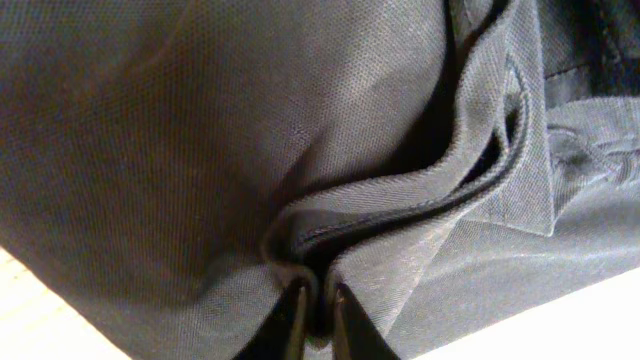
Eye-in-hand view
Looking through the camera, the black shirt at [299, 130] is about 3 inches away.
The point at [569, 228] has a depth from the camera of 6 inches.
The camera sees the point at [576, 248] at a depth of 6 inches.
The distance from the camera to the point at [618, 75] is 4 inches.
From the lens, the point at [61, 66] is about 3 inches away.
